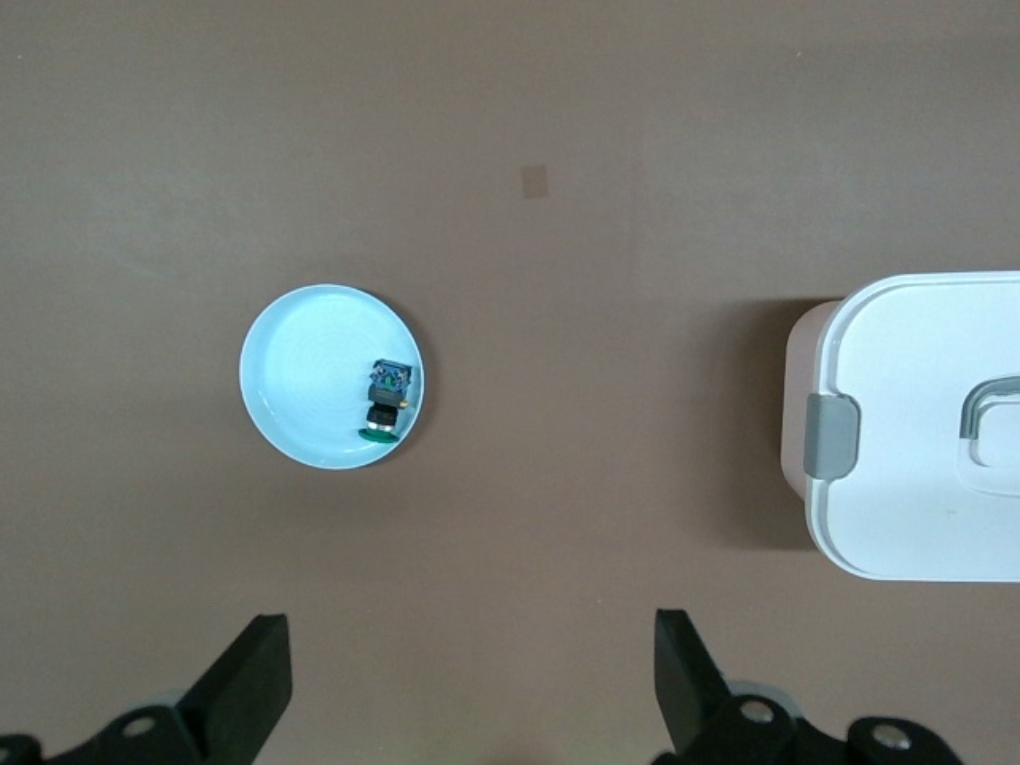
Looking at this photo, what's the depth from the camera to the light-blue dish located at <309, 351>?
Around 61.5 centimetres

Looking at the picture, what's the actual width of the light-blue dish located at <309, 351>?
Around 18.2 centimetres

